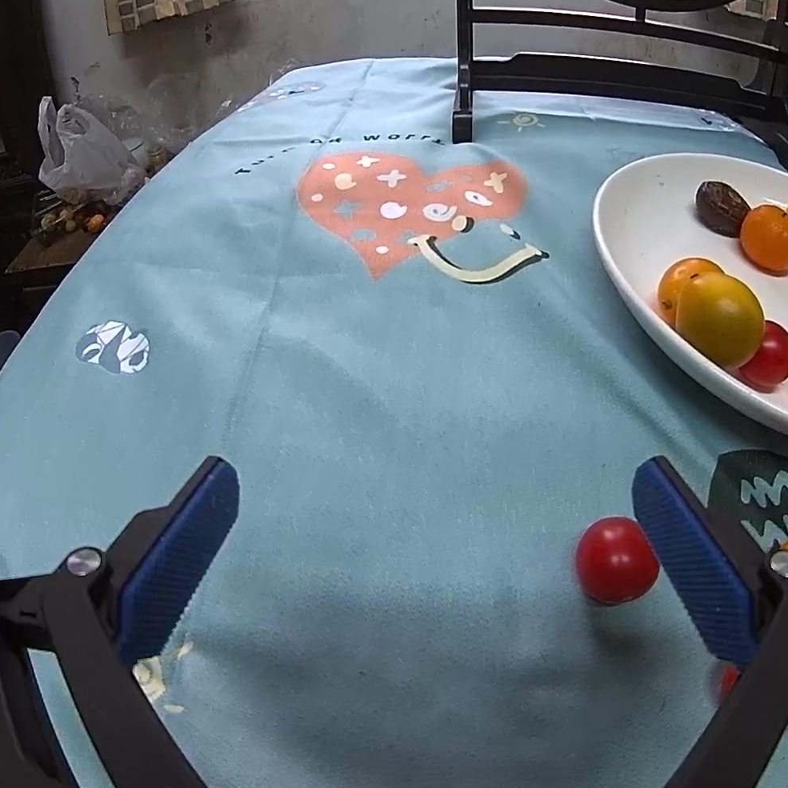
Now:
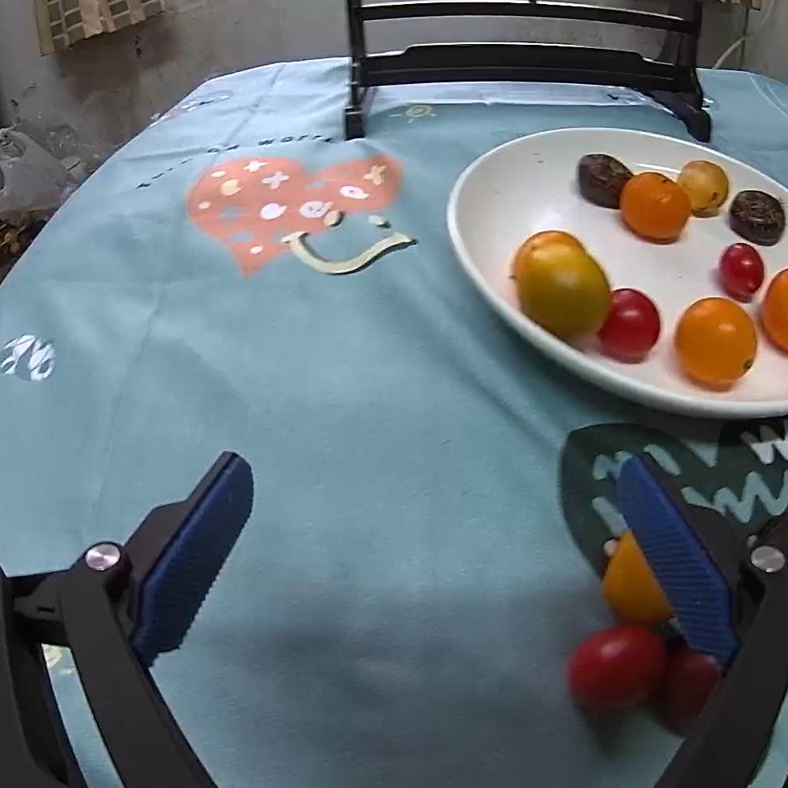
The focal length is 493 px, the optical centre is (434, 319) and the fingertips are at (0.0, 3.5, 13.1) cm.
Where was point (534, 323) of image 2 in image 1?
[694, 349]
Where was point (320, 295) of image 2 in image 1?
[459, 304]
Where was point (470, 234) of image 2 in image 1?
[616, 253]
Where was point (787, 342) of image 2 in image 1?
out of view
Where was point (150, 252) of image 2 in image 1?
[259, 242]
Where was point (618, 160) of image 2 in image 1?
[734, 189]
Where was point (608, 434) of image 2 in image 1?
[746, 459]
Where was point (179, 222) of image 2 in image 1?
[291, 213]
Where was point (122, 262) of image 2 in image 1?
[228, 250]
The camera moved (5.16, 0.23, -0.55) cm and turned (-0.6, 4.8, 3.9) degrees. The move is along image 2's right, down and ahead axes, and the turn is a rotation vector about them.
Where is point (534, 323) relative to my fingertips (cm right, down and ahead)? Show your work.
Same point in image 1: (694, 349)
Lens distortion: too large to triangulate
Depth ≈ 19.2 cm
Right of the camera = (x - centre x) × depth / focal length = (534 - 434) × 19.2 / 493 = 3.9 cm
Down from the camera = (y - centre y) × depth / focal length = (323 - 319) × 19.2 / 493 = 0.2 cm
From the fingertips = (right, down, depth) - fingertips = (3.9, 0.2, 19.2) - (0.0, 3.5, 13.1) = (3.9, -3.3, 6.1) cm
Is that point where the fingertips would close? no
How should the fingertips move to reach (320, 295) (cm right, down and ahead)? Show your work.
Same point in image 1: (459, 304)
Lens distortion: small
With the camera's turn undone = (459, 304) rotated by (0.6, -4.8, -3.9) degrees = (416, 299)
Shift in x = 416 - 320 = 96 px
Pixels from centre = 416 - 434 = -18 px
Depth = (focal length × move right - pixels from centre × move ahead) / shift = (493 × 5.16 - (-18) × (-0.55)) / 96 = (2543.88 - 9.9) / 96 = 2533.98 / 96 = 26.4 cm
Right of the camera = (x - centre x) × depth / focal length = (320 - 434) × 26.4 / 493 = -6.1 cm
Down from the camera = (y - centre y) × depth / focal length = (295 - 319) × 26.4 / 493 = -1.3 cm
From the fingertips = (right, down, depth) - fingertips = (-6.1, -1.3, 26.4) - (0.0, 3.5, 13.1) = (-6.1, -4.8, 13.3) cm
Is that point where the fingertips would close? no
